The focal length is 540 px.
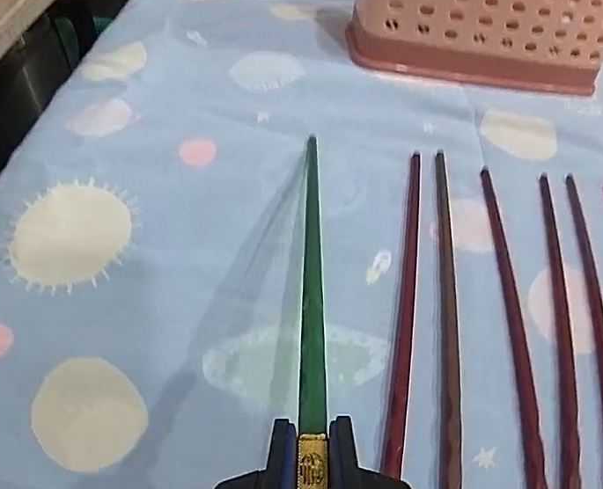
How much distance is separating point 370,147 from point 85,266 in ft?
0.519

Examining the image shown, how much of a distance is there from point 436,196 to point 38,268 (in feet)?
0.645

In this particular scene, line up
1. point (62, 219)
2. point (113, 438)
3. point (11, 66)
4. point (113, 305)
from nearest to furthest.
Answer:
point (113, 438)
point (113, 305)
point (62, 219)
point (11, 66)

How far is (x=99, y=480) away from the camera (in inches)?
6.88

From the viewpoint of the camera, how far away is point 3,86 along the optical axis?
46.6cm

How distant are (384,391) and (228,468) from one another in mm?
67

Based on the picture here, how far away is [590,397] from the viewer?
20.5 centimetres

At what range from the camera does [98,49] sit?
341mm

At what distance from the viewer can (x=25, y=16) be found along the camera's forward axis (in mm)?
267

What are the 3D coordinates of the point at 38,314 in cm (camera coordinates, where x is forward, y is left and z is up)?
(21.4, 11.4, -2.8)

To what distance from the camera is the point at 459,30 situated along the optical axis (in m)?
0.312

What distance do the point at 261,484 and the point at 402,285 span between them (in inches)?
6.23

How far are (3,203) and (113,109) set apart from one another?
0.280ft

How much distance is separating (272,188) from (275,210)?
0.57 inches

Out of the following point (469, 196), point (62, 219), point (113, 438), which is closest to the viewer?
point (113, 438)

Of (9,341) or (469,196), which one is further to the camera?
(469,196)

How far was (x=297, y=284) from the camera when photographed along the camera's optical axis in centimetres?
23.2

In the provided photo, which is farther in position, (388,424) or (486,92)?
(486,92)

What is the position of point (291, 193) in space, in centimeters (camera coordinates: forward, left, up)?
(26.4, 0.5, 2.5)

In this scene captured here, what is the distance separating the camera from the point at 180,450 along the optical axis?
0.185 m

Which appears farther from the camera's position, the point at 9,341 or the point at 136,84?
the point at 136,84

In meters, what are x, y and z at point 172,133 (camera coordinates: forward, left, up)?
(0.286, 0.070, 0.061)

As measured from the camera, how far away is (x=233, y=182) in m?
0.266
